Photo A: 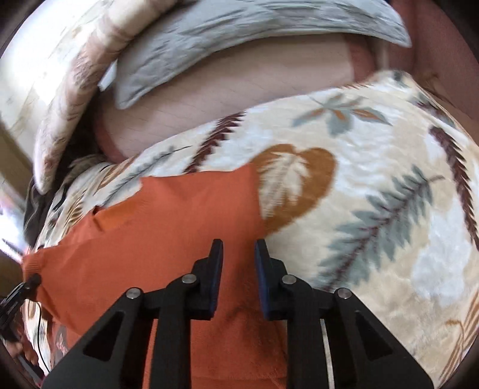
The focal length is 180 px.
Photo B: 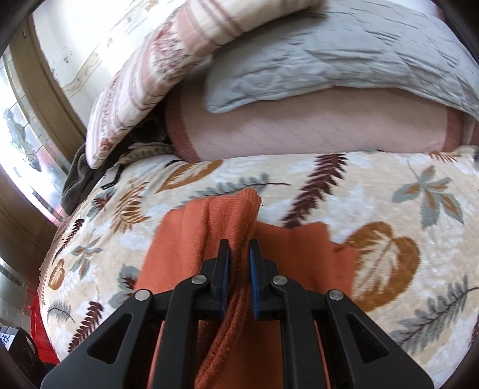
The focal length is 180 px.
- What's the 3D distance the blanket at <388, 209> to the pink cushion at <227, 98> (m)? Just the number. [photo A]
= 0.350
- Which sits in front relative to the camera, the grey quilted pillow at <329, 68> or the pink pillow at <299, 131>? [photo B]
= grey quilted pillow
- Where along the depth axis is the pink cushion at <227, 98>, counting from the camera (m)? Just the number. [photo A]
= 0.348
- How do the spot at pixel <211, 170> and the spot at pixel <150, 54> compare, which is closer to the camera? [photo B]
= spot at pixel <150, 54>
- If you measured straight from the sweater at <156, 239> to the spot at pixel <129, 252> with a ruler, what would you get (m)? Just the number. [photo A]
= 0.047
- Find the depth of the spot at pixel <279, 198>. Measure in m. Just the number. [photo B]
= 0.279
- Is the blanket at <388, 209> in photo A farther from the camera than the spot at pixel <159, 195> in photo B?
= No.
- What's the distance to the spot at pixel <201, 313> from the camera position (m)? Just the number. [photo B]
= 0.062
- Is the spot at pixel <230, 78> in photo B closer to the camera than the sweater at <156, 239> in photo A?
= No.
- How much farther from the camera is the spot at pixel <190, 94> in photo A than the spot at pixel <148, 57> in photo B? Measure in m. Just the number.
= 0.125
